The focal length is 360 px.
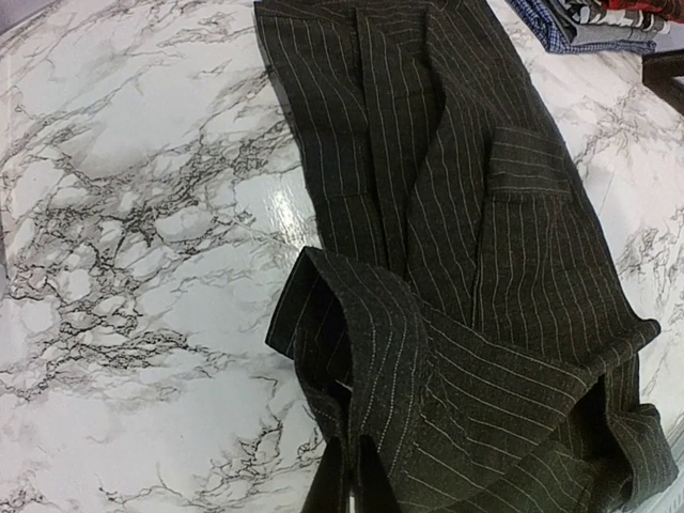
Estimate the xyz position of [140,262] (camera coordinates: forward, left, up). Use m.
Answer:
(0.212, 0.138, 0.001)

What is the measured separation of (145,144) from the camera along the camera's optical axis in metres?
0.226

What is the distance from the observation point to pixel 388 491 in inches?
2.53

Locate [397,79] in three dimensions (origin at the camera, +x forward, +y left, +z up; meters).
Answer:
(0.247, -0.037, 0.139)

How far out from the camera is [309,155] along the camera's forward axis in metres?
0.234

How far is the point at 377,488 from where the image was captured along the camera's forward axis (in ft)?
0.212

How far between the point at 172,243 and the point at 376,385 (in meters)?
0.167

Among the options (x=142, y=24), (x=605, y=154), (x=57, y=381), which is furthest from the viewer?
(x=605, y=154)

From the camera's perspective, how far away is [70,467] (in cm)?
17.5

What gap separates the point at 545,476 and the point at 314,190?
25.1cm

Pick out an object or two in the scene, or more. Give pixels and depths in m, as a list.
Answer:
- shirt (449,268): 0.218 m

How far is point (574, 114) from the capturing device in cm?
29.6

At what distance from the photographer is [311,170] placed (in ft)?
0.765

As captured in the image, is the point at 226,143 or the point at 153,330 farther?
the point at 226,143

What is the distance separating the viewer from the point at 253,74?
24.9 cm

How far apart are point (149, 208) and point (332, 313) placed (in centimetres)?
14.8

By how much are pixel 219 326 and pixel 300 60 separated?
19.7 centimetres

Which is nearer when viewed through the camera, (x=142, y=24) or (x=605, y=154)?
(x=142, y=24)
